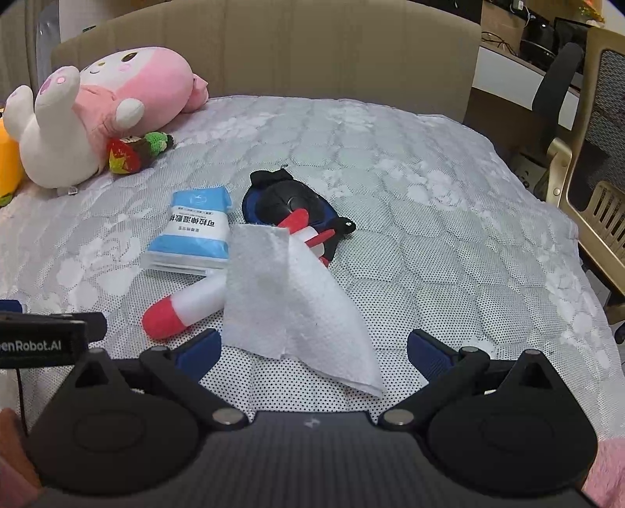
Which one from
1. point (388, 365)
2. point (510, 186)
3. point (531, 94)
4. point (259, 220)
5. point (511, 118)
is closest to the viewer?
point (388, 365)

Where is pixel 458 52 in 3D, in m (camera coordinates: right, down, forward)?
(0.401, -0.589, 0.572)

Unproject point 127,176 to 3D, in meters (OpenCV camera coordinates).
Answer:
(-0.298, -0.143, 0.383)

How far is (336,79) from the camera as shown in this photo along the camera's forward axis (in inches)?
26.10

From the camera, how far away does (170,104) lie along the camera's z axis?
0.44 m

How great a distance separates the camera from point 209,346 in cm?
11.8

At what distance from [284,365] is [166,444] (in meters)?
0.17

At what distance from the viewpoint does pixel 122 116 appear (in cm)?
32.9

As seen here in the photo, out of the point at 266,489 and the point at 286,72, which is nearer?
the point at 266,489

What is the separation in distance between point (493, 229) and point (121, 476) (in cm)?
42.3

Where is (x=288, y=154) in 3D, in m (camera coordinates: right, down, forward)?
(-0.040, -0.174, 0.436)

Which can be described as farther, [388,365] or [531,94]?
[531,94]

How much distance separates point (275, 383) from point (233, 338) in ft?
0.16

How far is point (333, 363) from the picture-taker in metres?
0.19

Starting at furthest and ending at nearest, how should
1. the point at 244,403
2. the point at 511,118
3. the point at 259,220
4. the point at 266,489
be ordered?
the point at 511,118 > the point at 259,220 > the point at 244,403 > the point at 266,489

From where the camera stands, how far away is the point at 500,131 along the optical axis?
1.17m

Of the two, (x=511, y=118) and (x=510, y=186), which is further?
(x=511, y=118)

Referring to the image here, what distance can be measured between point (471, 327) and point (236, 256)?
0.714ft

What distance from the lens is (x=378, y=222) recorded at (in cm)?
33.3

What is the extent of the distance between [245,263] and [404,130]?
51.7 cm

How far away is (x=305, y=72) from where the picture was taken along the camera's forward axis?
65.1 centimetres

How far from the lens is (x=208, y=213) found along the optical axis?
0.867 ft

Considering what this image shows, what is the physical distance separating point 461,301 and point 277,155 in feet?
1.11
